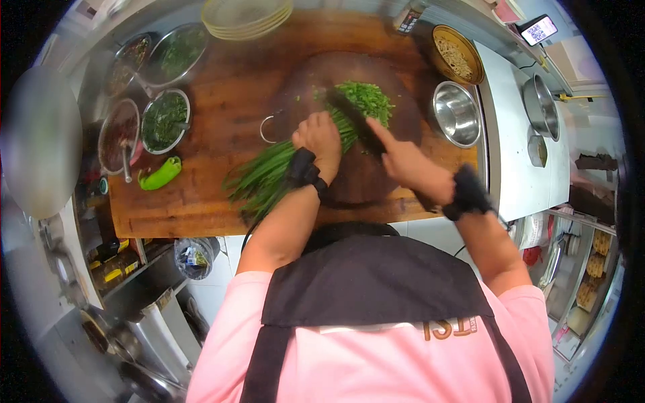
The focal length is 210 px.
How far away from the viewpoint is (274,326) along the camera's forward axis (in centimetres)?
14.4

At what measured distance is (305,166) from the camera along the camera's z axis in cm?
31.6

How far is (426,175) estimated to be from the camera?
0.872 feet

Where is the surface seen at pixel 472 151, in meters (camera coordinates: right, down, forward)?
(0.482, -0.170, 0.482)

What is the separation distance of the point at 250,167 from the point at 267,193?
0.071 metres

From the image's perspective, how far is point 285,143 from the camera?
398mm

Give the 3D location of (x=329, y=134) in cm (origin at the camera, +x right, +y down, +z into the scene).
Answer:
(2.5, -12.8, 35.2)

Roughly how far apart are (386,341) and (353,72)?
48.6cm

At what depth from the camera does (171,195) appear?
432mm

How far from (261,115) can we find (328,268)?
1.190 feet

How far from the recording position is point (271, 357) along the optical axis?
0.119 meters

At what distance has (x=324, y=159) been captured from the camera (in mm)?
347

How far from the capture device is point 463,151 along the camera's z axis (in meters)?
0.468

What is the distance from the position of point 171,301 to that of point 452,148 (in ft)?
4.193

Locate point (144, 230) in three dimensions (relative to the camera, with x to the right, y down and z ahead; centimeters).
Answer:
(-50.1, 6.8, 44.5)

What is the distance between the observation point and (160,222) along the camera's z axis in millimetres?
442

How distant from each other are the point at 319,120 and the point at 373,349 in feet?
1.168
